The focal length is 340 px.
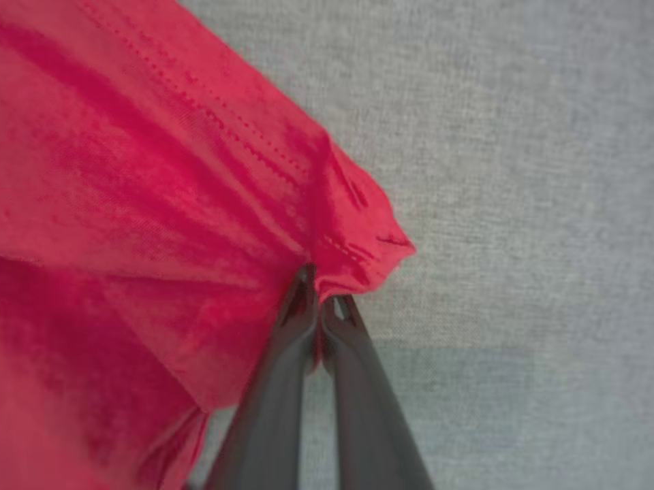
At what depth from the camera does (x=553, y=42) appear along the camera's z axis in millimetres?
95

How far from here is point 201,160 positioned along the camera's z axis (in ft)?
0.281

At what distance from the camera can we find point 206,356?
0.315 ft

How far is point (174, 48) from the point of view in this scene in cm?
8.0

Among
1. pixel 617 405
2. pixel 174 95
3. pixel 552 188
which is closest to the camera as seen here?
pixel 174 95

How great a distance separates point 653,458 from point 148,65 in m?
0.232

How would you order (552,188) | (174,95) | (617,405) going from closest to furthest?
(174,95) → (552,188) → (617,405)

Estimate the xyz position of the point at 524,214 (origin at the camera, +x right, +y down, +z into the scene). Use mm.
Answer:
(59, -9, 104)

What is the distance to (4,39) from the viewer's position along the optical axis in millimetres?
73

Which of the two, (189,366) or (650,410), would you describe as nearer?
(189,366)

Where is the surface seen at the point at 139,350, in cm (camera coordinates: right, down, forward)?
(-5.6, 3.1, 9.5)

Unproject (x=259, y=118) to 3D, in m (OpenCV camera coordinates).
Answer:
(-0.018, -0.033, 0.086)

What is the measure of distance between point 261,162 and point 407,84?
0.145 ft

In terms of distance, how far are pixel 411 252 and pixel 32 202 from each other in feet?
0.346

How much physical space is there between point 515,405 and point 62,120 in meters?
0.164

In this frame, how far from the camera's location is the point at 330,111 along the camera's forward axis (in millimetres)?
89

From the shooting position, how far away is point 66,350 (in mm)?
92

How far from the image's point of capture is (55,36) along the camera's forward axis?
74 millimetres

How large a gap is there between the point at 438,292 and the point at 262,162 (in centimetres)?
6.5

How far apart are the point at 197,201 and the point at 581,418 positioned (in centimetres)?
15.3

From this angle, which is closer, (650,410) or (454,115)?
(454,115)

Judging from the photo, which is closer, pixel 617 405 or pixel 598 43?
pixel 598 43

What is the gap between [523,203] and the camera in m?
0.103
